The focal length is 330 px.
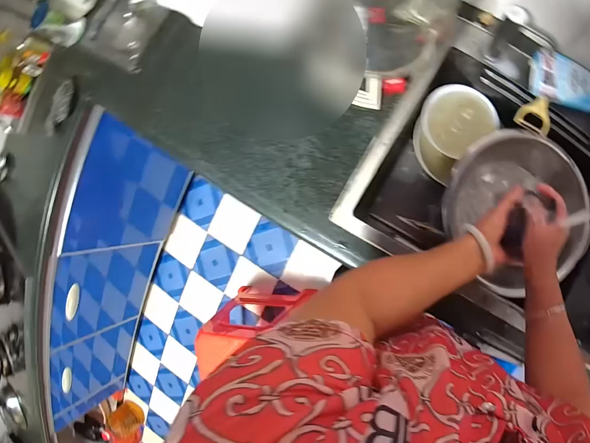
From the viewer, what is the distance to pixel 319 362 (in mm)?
200

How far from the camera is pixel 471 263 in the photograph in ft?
1.20

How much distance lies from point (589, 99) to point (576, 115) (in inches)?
1.94

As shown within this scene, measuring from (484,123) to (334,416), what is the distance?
0.60 m

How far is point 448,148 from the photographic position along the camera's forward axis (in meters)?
0.58

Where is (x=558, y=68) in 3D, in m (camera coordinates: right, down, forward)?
(0.407, -0.259, 0.365)

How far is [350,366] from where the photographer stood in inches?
8.17

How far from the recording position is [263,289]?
1.35m

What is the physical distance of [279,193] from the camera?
0.55 metres

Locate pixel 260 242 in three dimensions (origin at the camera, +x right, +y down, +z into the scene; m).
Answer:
(-0.142, 0.083, 1.347)

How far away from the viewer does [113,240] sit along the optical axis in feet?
4.87

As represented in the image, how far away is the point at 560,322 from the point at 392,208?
17.01 inches

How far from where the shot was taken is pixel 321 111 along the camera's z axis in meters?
0.52

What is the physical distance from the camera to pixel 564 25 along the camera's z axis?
0.33 m

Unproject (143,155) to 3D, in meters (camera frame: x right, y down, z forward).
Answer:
(-0.758, -0.317, 1.489)
